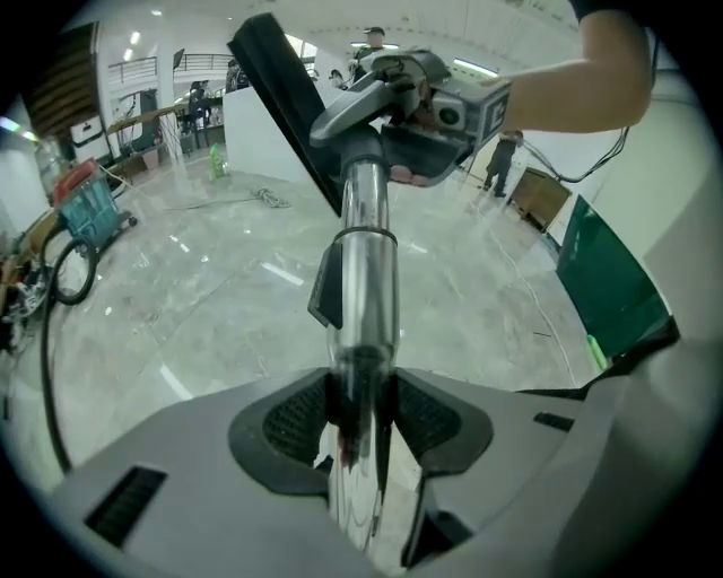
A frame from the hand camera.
Q1. In three-dimensional space, how far apart are the small black plastic clip @ x=327, y=287 and the spot at pixel x=343, y=369? Roughly is fine. Reply in plain English.
A1. Straight-line distance, the small black plastic clip @ x=327, y=287 to the spot at pixel x=343, y=369: 2 in.

Q2. Which is closer: the spot at pixel x=298, y=263, the small black plastic clip @ x=327, y=287? Use a full sentence.
A2. Between the small black plastic clip @ x=327, y=287 and the spot at pixel x=298, y=263, the nearer to the camera turns out to be the small black plastic clip @ x=327, y=287.

Q3. Which one's further back, the spot at pixel x=414, y=133 or the spot at pixel x=343, y=369? Use a full sentence.
A3. Seen from the camera, of the spot at pixel x=414, y=133 and the spot at pixel x=343, y=369 the further one is the spot at pixel x=414, y=133.

Q4. Of the spot at pixel x=334, y=308 and the spot at pixel x=493, y=291, which has the smaller depth? Use a full sentence.
A4. Comparing how far the spot at pixel x=334, y=308 and the spot at pixel x=493, y=291 are from the camera, the nearer is the spot at pixel x=334, y=308.

Q5. What's the range from the camera to the spot at pixel x=451, y=234? Roughly is fine. Use a full sentence.
A5. The spot at pixel x=451, y=234 appears at a camera distance of 31 in.

Q6. Where along the depth axis is the spot at pixel x=393, y=163, counting from the camera? Roughly is fine. Use a full sentence.
A6. The distance from the camera to the spot at pixel x=393, y=163 is 6 in.

